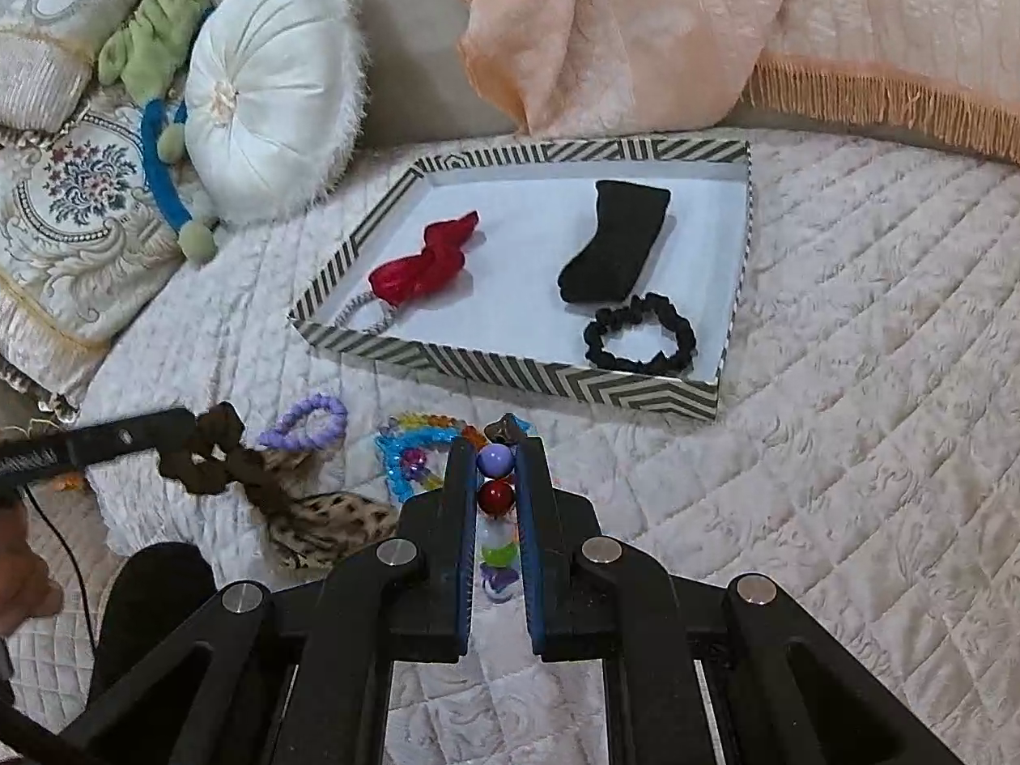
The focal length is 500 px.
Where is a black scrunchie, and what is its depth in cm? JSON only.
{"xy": [608, 320], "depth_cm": 29.4}
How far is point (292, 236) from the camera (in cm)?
58.9
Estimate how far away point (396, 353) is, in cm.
33.7
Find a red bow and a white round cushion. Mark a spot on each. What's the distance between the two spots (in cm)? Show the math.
Red bow: pixel (401, 280), depth ≈ 37.8 cm
White round cushion: pixel (275, 68), depth ≈ 52.6 cm
Difference in the image plane ≈ 35.0 cm
Depth difference = 52.6 - 37.8 = 14.8 cm
Total distance = √(difference in the image plane² + depth difference²) = √(35.0² + 14.8²) = 38.0 cm
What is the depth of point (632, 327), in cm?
29.8
